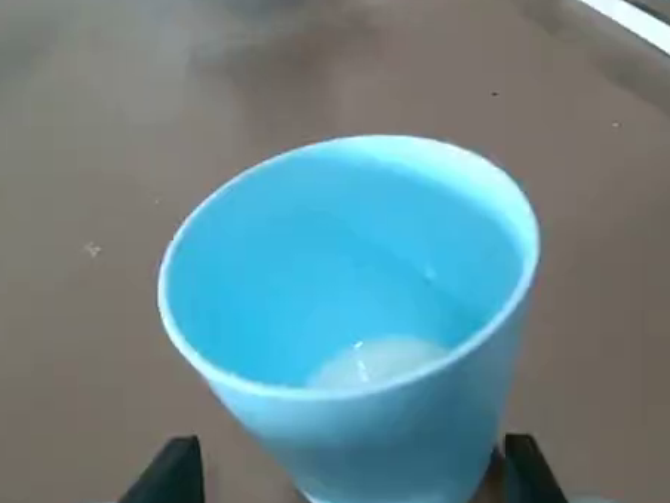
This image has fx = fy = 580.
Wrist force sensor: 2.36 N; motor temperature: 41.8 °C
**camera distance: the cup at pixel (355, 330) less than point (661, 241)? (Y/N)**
Y.

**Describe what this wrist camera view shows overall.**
A light blue cup stands on a plain brown surface, with its pale bottom visible inside. Two dark gripper fingertips show at the lower edge of the view, and a few small specks are scattered over the surface. A white strip crosses the top right corner.

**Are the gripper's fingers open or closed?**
They are open.

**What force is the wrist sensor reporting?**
The wrist sensor is reporting a force of 2.36 N.

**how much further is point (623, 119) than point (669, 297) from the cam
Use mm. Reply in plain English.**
Something like 86 mm.

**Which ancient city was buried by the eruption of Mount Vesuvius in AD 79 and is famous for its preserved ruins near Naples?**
Pompeii was buried by that eruption.

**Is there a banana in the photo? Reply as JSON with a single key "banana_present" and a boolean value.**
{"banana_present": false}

